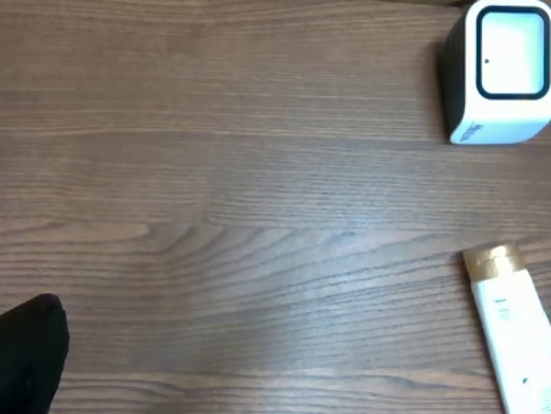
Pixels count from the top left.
Relative to where the gripper currently aims, the white tube at (x=517, y=325) lies 7.2 inches right and 9.1 inches down.
Counting only the direction the gripper points, the white tube at (x=517, y=325) is ahead of the jaw tips by 8.8 inches.
